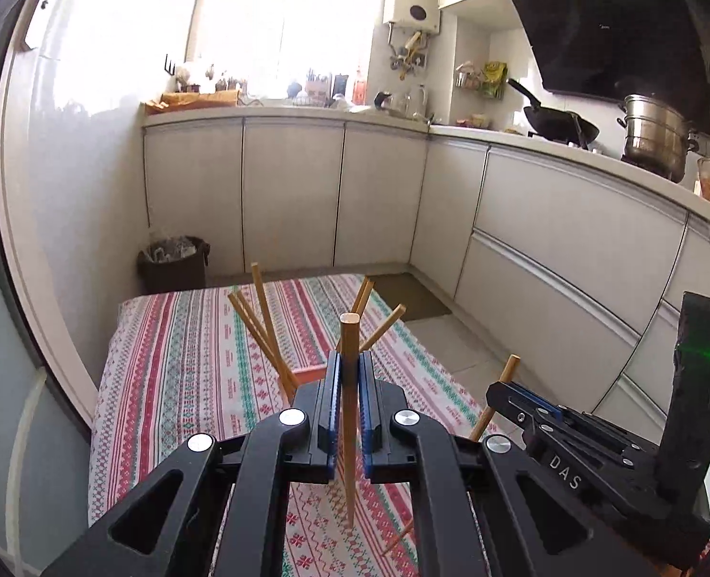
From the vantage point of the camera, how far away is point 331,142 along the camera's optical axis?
110.0cm

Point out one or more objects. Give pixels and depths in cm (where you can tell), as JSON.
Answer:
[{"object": "wooden chopstick", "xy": [349, 435], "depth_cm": 12.5}, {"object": "dark bin", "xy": [174, 263], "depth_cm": 83.3}, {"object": "steel pot", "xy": [652, 137]}, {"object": "wok", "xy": [560, 121], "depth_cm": 73.7}, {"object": "pink perforated holder", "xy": [310, 375]}, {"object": "patterned tablecloth", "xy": [183, 357], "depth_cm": 45.2}]

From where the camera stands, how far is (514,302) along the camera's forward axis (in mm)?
906

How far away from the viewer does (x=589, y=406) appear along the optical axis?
23.99 inches

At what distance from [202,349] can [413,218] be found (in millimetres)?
1187

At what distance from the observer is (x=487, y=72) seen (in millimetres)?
1293

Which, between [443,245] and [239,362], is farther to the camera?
[443,245]

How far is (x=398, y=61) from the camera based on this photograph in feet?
4.662

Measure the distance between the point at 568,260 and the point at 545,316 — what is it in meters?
0.193

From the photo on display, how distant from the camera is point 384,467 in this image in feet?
0.203

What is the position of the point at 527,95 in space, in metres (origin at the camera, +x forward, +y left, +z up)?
(0.722, -0.598, 0.662)

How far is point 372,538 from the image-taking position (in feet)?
0.796

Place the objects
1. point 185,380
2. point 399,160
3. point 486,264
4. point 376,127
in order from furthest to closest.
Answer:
point 399,160, point 376,127, point 486,264, point 185,380

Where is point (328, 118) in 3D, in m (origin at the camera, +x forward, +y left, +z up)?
(1.042, 0.105, 0.683)

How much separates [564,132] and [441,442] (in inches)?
46.65

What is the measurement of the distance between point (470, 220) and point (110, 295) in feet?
4.131

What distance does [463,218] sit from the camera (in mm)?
1108

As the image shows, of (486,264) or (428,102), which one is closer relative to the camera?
(486,264)
